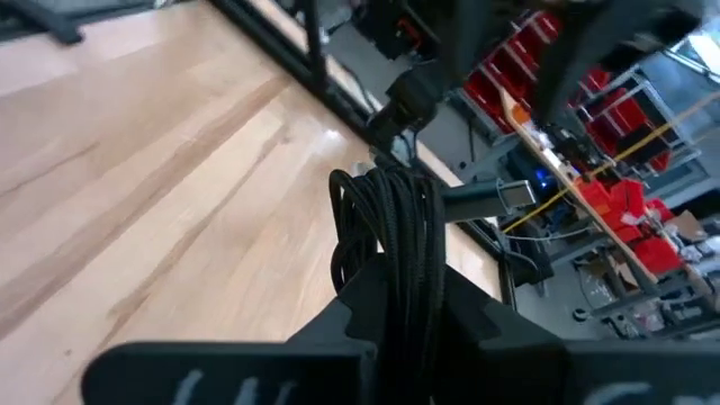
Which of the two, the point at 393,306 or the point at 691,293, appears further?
the point at 691,293

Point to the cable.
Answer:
(393, 243)

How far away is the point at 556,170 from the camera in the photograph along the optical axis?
2336 mm

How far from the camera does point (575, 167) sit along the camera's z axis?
101.41 inches

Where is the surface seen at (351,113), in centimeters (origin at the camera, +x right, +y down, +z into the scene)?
(-1.6, -15.8, 62.9)

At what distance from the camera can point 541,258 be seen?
290.8 centimetres

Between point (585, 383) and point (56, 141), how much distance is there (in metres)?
0.381

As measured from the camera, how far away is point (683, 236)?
3198mm

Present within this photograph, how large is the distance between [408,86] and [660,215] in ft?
12.817

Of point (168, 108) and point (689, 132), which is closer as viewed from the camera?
point (168, 108)

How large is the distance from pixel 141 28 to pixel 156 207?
0.832ft

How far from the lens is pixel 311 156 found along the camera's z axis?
1.691ft

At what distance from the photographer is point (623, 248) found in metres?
2.556

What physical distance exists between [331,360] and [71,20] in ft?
1.593

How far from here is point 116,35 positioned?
400 mm

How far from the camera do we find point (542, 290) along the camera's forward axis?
9.958 ft

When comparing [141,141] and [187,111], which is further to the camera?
[187,111]

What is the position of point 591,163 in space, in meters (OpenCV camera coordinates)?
(1.653, -0.295, 2.590)
